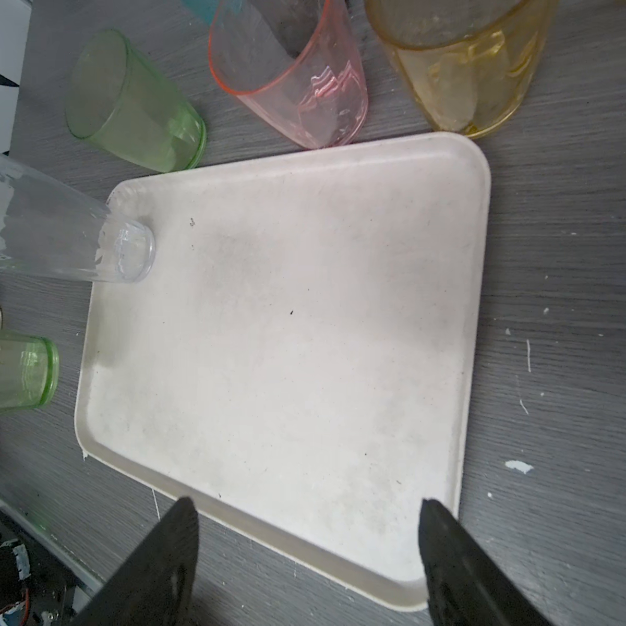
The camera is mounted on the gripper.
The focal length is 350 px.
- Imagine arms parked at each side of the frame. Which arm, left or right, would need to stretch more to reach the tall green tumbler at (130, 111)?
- Right
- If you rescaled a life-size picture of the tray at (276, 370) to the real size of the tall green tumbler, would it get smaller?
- Yes
